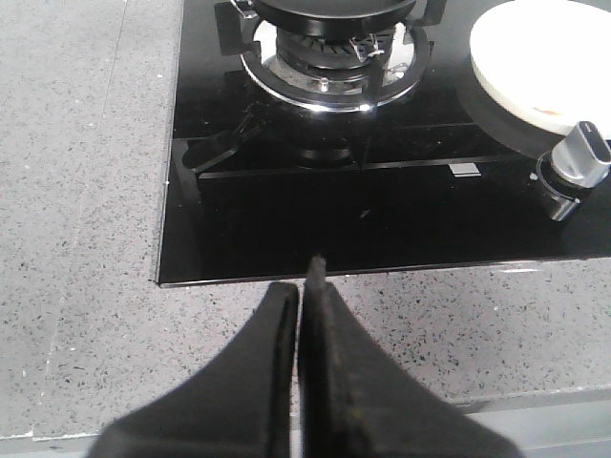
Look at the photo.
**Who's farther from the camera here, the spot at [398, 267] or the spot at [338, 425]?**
spot at [398, 267]

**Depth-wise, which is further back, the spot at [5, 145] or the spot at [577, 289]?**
spot at [5, 145]

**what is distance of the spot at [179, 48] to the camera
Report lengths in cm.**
45.5

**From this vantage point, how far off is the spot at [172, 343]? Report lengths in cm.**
28.9

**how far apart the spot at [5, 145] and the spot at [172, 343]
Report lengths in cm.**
22.7

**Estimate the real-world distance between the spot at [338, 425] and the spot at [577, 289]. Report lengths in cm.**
30.9

